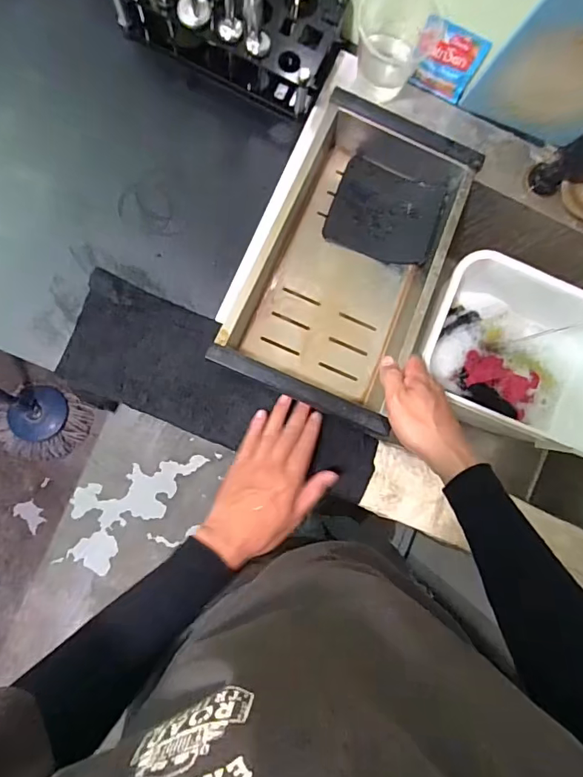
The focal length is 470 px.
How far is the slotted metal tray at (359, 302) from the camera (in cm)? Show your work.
Edge pixels: (418, 124), (295, 397)
Real size ≈ 34.8 cm
Size in pixels = √((418 - 295)² + (397 - 124)²) = 299 px
Distance from the camera = focal length × real size / size in pixels = 470 × 34.8 / 299 = 54.7 cm
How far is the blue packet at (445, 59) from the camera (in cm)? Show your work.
Edge pixels: (462, 27), (429, 92)
Real size ≈ 8.4 cm
Size in pixels = √((462 - 429)² + (92 - 27)²) = 73 px
Distance from the camera = focal length × real size / size in pixels = 470 × 8.4 / 73 = 54.1 cm
